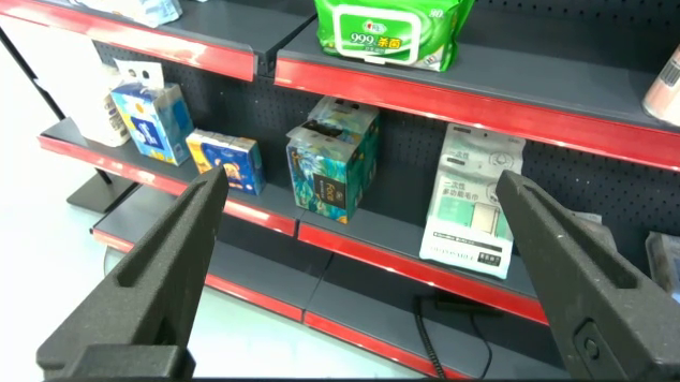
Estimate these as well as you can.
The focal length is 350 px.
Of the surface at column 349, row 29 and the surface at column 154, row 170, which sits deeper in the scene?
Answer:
The surface at column 154, row 170 is further.
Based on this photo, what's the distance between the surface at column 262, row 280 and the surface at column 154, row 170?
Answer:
My estimate is 16.4 inches.
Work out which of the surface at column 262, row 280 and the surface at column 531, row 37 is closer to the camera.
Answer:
The surface at column 531, row 37, it seems.
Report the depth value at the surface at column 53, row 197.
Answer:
52.3 inches.
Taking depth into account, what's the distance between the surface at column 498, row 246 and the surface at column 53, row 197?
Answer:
I get 60.9 inches.
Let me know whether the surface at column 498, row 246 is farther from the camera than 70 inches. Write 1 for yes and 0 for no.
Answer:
0
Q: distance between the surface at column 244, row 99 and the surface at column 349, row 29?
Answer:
approx 19.3 inches
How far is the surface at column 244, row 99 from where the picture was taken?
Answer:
I'd say 34.4 inches.
